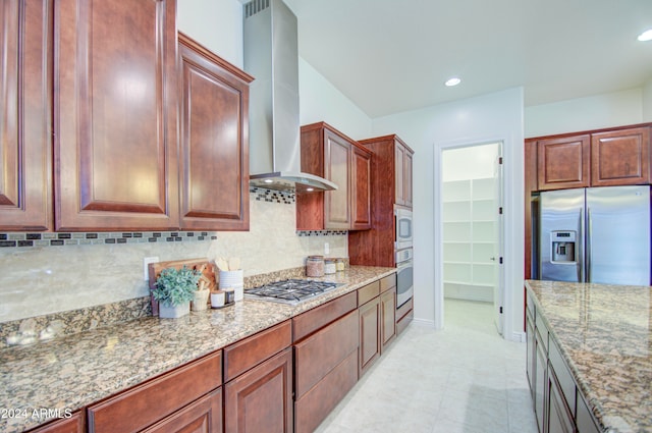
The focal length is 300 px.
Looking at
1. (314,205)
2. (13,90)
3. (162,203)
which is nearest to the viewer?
(13,90)

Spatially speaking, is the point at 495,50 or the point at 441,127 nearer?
the point at 495,50

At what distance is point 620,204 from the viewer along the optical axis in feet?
10.1

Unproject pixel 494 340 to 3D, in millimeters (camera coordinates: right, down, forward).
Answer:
(1948, 1436, 3424)

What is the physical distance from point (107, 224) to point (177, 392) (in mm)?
641

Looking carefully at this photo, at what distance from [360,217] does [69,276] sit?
248 centimetres

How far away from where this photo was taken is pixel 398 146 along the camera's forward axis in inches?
140

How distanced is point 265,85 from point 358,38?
1047 millimetres

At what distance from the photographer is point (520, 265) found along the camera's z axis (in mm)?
3412

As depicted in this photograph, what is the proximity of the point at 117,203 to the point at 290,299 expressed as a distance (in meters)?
1.05

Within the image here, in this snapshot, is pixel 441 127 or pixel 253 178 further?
pixel 441 127

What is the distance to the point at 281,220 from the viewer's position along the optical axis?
2518 mm

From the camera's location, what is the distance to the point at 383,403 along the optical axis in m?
2.24

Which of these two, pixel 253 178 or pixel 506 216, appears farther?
pixel 506 216

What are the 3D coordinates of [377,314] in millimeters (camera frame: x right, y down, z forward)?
(480, 912, 2764)

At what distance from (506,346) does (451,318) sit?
1.05 meters

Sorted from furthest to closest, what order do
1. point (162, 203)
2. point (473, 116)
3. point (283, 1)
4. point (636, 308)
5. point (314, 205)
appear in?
point (473, 116), point (314, 205), point (283, 1), point (636, 308), point (162, 203)

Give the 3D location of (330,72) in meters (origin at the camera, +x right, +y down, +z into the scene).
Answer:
(0.05, -1.52, 3.12)

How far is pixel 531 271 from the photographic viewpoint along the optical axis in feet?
11.3

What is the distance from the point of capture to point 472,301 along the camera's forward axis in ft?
17.1

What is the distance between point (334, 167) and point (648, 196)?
3231mm

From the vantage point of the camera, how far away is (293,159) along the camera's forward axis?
214cm

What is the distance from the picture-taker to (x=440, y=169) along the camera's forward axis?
3.85 meters
